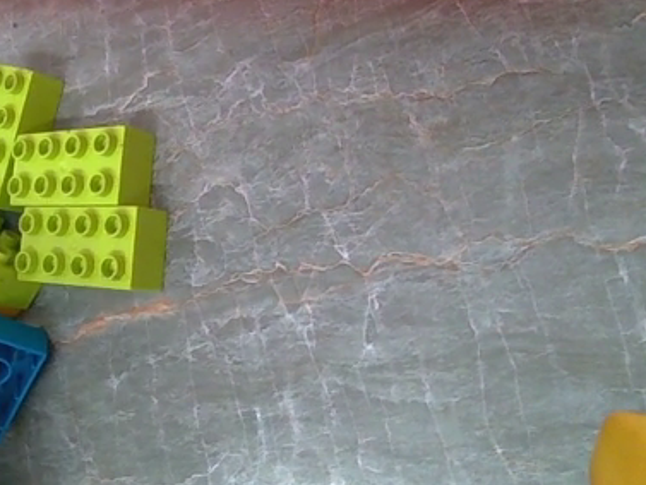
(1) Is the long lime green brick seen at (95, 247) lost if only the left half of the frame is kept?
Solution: No.
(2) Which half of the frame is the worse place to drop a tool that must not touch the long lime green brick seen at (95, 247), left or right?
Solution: Left.
